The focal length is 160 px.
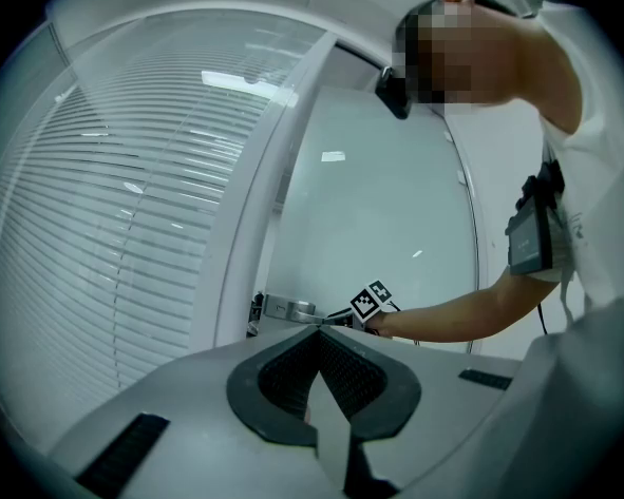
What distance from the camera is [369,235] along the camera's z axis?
62.7cm

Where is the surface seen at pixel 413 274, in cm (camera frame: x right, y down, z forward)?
(38.6, 9.7, 54.5)

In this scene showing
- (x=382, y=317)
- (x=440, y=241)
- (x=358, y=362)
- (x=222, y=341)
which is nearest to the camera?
(x=358, y=362)

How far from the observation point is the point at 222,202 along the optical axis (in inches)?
8.30

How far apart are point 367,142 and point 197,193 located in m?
0.836

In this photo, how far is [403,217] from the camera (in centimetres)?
60.1

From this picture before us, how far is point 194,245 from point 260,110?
0.280 meters

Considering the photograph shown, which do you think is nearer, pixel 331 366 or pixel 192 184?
pixel 331 366

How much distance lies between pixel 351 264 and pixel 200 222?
1.725ft

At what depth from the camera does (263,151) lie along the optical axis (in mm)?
237

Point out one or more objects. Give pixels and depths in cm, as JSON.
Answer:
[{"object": "door", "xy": [386, 226], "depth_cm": 61.5}]

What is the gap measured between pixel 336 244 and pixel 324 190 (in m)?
0.269

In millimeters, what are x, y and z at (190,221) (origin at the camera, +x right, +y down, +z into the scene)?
(-183, -43, 206)

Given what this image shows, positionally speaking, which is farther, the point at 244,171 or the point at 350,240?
the point at 350,240

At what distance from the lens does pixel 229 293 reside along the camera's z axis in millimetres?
203

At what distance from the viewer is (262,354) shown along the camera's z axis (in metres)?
0.067

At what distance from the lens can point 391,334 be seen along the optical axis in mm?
346

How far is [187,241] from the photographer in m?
0.202
